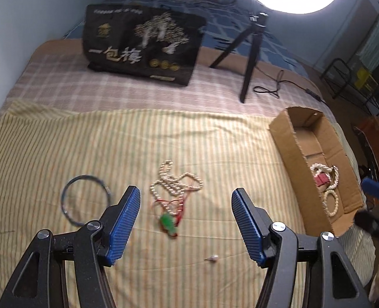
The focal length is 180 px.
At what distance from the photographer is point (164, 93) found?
0.33 metres

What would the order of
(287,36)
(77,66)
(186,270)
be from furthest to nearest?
(287,36), (77,66), (186,270)

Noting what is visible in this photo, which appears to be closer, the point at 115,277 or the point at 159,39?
the point at 115,277

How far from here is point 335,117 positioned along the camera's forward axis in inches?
47.97

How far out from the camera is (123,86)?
1.043 feet

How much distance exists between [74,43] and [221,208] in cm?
52.9

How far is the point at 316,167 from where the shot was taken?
0.33 metres

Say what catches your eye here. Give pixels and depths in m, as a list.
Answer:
- brown cardboard box (287, 138): 0.295 m
- black bag (142, 45): 0.286 m

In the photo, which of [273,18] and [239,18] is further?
[273,18]

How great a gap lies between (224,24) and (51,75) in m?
0.76

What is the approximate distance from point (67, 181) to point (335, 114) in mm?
1867

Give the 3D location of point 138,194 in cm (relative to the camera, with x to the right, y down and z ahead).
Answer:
(-3.4, 2.8, 11.8)

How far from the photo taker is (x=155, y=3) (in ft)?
2.23

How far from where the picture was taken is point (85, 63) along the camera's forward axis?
32.7 centimetres

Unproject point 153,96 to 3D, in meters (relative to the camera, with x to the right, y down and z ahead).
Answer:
(-0.067, -0.107, 0.323)

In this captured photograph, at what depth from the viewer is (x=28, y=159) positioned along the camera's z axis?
0.652 feet

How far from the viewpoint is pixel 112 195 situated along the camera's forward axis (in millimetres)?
221

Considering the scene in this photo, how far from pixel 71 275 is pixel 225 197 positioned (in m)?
0.24
